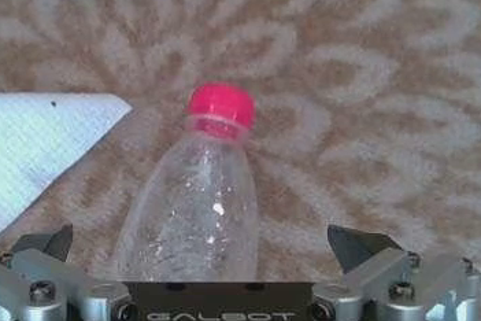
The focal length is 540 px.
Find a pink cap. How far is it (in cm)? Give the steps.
Pixel: (219, 100)
Opposite edges: (192, 95), (253, 110)
Size in pixels = sqrt((253 - 192)^2 + (110 - 95)^2) = 63 px
True size: about 3.2 cm
Distance from the camera = focal length * true size / size in pixels = 540 * 3.2 / 63 = 27.4 cm
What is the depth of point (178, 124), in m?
0.299
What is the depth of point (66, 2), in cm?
32.3
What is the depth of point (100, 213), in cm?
28.0
